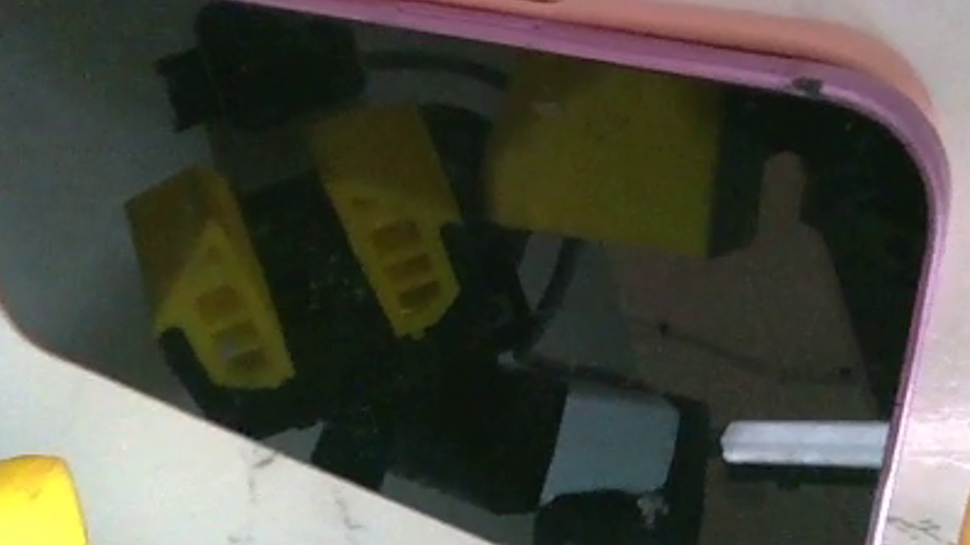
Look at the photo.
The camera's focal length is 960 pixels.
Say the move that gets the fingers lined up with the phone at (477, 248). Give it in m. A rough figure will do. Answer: left 0.01 m; up 0.01 m
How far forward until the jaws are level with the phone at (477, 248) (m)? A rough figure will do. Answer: roughly 0.03 m
